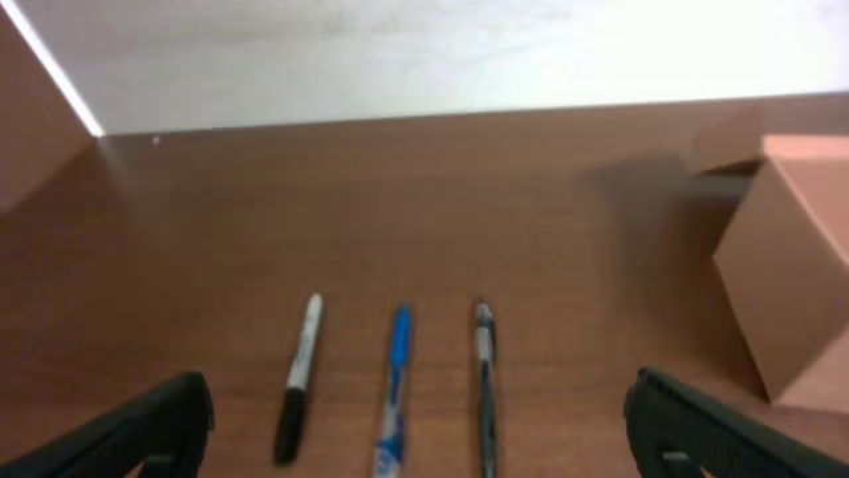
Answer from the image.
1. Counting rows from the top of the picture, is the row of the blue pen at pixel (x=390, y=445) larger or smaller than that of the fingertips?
larger
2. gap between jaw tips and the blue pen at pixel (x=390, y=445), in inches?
about 7.8 in
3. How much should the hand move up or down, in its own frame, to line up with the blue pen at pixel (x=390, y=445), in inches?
6.3 in down
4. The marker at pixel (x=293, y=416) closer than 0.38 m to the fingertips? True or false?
true
